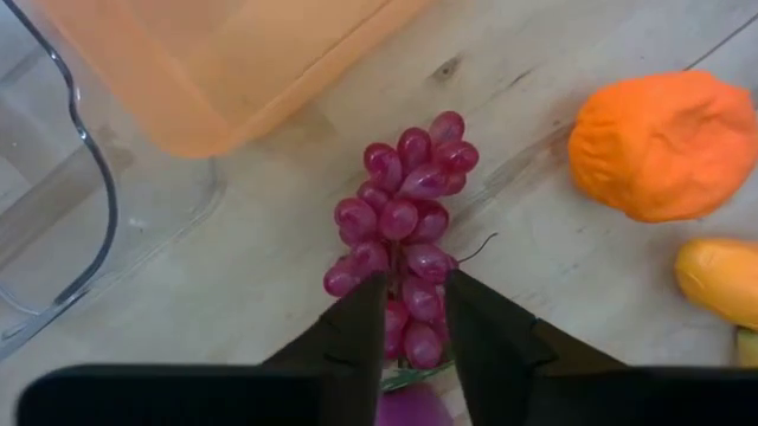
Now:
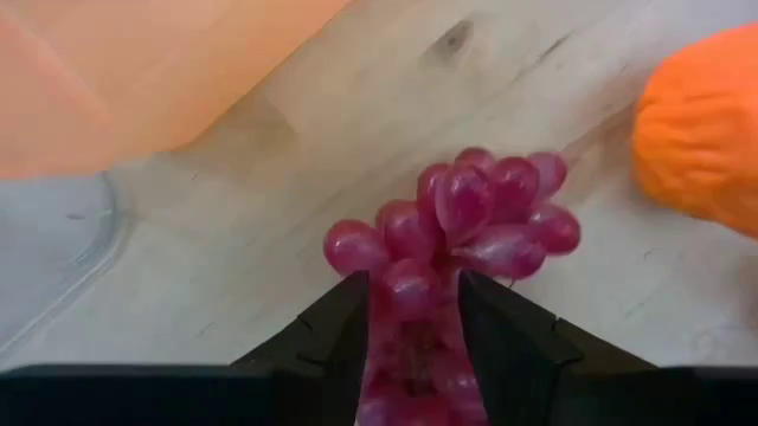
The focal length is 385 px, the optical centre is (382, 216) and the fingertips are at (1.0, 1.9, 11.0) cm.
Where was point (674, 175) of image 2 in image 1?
[586, 174]
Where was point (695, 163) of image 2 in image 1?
[596, 168]
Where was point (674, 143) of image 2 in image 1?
[586, 153]
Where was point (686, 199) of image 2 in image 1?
[593, 190]
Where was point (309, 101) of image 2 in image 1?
[346, 108]
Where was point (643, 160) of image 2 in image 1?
[572, 162]
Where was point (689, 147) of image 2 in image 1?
[593, 156]
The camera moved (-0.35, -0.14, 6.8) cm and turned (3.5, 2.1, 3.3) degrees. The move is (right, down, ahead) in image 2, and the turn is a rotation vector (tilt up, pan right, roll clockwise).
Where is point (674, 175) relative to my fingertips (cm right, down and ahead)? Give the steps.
In image 1: (586, 174)
Lens distortion: small
Without the rotation = (586, 174) rotated by (-3.5, -2.1, -3.3) degrees = (565, 187)
Disparity in x = 565 − 674 = -109 px
Pixels from centre = 565 − 382 = 183 px
Depth = (focal length × move right − pixels from centre × move ahead) ÷ disparity = (385 × (-0.35) − 183 × 6.8) ÷ (-109) = (-134.75 − 1244.4) ÷ (-109) = -1379.15 ÷ (-109) = 12.7 cm
Right of the camera ≈ 9.8 cm
Down from the camera ≈ -1.4 cm
Offset = (right, down, depth) − fingertips = (9.8, -1.4, 12.7) − (1.0, 1.9, 11.0) = (8.8, -3.3, 1.7) cm
Between the fingers? no
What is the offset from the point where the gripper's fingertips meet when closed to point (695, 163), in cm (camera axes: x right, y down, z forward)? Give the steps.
In image 1: (596, 168)
Lens distortion: small
Without the rotation = (596, 168) rotated by (-3.5, -2.1, -3.3) degrees = (574, 181)
Disparity in x = 574 − 695 = -121 px
Pixels from centre = 574 − 382 = 192 px
Depth = (focal length × move right − pixels from centre × move ahead) ÷ disparity = (385 × (-0.35) − 192 × 6.8) ÷ (-121) = (-134.75 − 1305.6) ÷ (-121) = -1440.35 ÷ (-121) = 11.9 cm
Right of the camera = (x − centre x) × depth ÷ focal length = (695 − 382) × 11.9 ÷ 385 = 9.7 cm
Down from the camera = (y − centre y) × depth ÷ focal length = (163 − 216) × 11.9 ÷ 385 = -1.6 cm
Offset = (right, down, depth) − fingertips = (9.7, -1.6, 11.9) − (1.0, 1.9, 11.0) = (8.7, -3.5, 0.9) cm
Between the fingers? no
